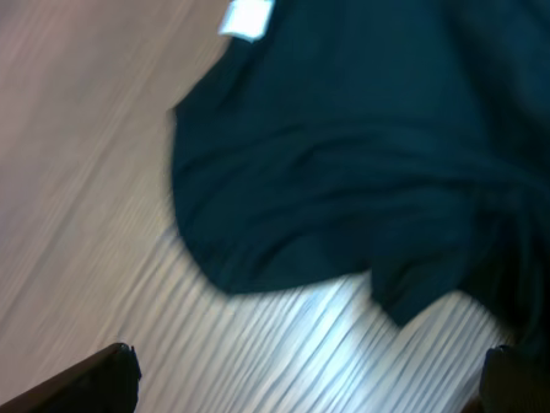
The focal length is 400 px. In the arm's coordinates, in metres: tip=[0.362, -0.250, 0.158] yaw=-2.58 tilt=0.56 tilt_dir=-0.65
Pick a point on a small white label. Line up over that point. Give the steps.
Small white label: at (246, 20)
Where the gripper would land: (365, 298)
Gap right in the image ≈ -0.085 m
Gap up in the image ≈ 0.199 m
Image right, in the arm's axes = (cos(yaw), sin(yaw)) = (cos(-2.58), sin(-2.58)) = (-0.846, -0.533)
Image up, in the arm's axes = (-sin(yaw), cos(yaw)) = (0.533, -0.846)
Move = gap right × image right + gap up × image up = -0.085 × (-0.846, -0.533) + 0.199 × (0.533, -0.846) = (0.178, -0.123) m
Goal = tip + move = (0.362, -0.250) + (0.178, -0.123) = (0.540, -0.373) m
Length of the move = √(0.178² + (-0.123)²) = 0.216 m
Lined up before moving (within 0.02 m)? 0.216 ≥ 0.02, so no
